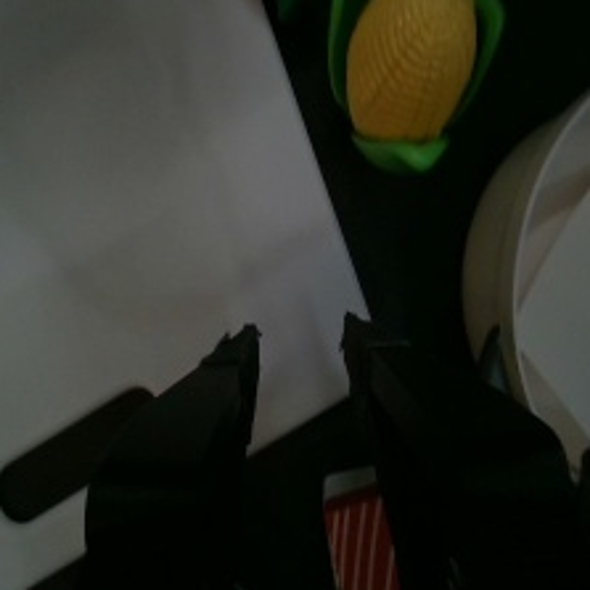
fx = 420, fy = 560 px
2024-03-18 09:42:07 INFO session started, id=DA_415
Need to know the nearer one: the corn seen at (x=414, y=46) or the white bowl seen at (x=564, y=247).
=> The corn.
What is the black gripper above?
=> A pale, flat sheet or cloth
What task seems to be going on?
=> A gripper seems to be handling or moving objects on a dark surface.
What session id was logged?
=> The logged session id is DA_415.
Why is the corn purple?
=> The corn isn't purple; it is yellow with green leaves.
